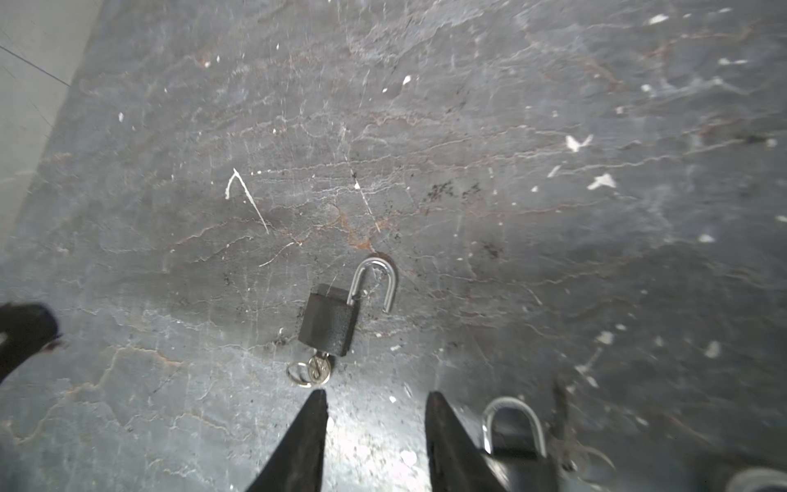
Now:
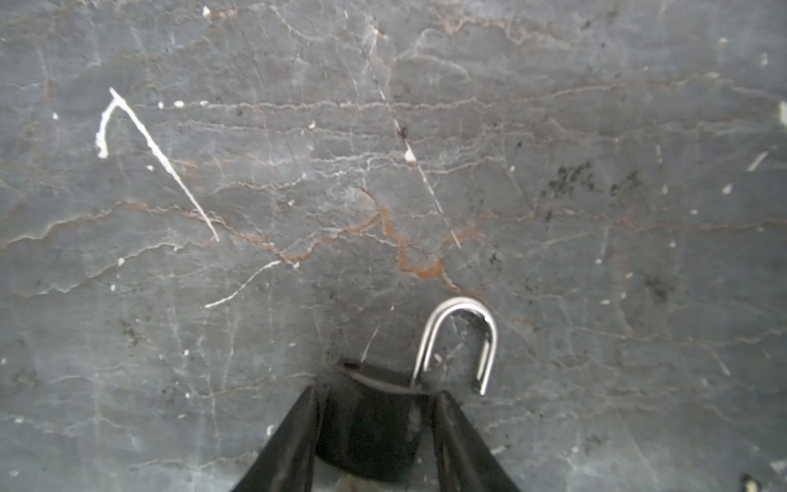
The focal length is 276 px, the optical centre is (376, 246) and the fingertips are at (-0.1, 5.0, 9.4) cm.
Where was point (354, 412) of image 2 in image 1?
[315, 314]
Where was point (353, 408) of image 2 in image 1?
[315, 312]
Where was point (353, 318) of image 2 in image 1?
[324, 270]
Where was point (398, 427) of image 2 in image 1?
[335, 321]
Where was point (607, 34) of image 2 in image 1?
[460, 114]
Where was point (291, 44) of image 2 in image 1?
[307, 140]
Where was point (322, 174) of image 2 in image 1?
[316, 198]
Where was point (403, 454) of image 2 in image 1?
[337, 337]
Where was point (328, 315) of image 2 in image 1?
[312, 269]
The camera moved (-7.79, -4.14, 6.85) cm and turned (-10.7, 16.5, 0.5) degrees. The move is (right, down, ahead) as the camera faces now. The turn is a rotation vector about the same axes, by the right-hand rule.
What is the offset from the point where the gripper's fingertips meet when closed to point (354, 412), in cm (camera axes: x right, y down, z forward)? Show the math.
Same point in image 1: (315, 314)
Lens distortion: small
Corrected for the turn = (315, 314) rotated by (10.7, -16.5, -0.5) degrees = (227, 266)
Shift in y = 266 - 412 = -146 px
Pixels from centre = 266 - 246 = 20 px
Depth = (focal length * move down - pixels from centre * move ahead) / shift = (276 * (-4.14) - 20 * 6.85) / (-146) = (-1142.64 - 137) / (-146) = -1279.64 / (-146) = 8.8 cm
Right of the camera: about -0.7 cm
Down from the camera: about 5.0 cm
Offset = (right, down, depth) - fingertips = (-0.7, 5.0, 8.8) - (-0.1, 5.0, 9.4) = (-0.6, 0.0, -0.6) cm
Between the fingers? yes
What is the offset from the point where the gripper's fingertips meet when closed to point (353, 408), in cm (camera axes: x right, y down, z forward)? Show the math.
Same point in image 1: (315, 312)
Lens distortion: small
Corrected for the turn = (315, 312) rotated by (10.7, -16.5, -0.5) degrees = (227, 264)
Shift in y = 264 - 408 = -144 px
Pixels from centre = 264 - 246 = 18 px
Depth = (focal length * move down - pixels from centre * move ahead) / shift = (276 * (-4.14) - 18 * 6.85) / (-144) = (-1142.64 - 123.3) / (-144) = -1265.94 / (-144) = 8.8 cm
Right of the camera: about -0.7 cm
Down from the camera: about 4.8 cm
Offset = (right, down, depth) - fingertips = (-0.7, 4.8, 8.8) - (-0.1, 5.0, 9.4) = (-0.6, -0.2, -0.6) cm
Between the fingers? yes
